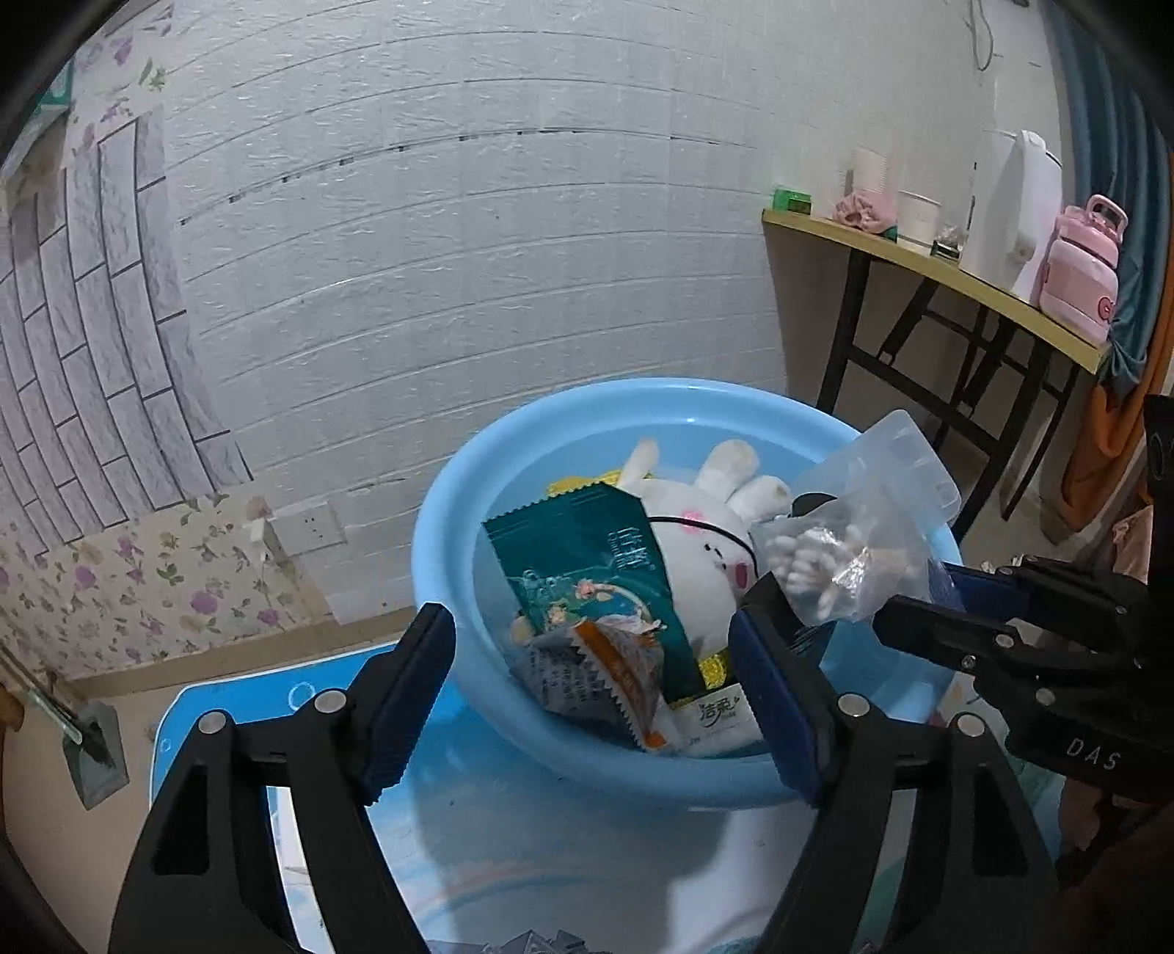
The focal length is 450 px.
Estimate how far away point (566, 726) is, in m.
0.115
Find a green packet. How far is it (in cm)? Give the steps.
Location: (580, 555)
Edge pixels: (535, 629), (667, 580)
Span in pixels = √((667 - 535)² + (629 - 580)²) = 141 px
Real span ≈ 4.6 cm
Distance from the camera = focal length · real span / span in pixels = 450 · 4.6 / 141 = 14.7 cm
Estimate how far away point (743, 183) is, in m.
0.574
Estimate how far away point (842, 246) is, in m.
0.719
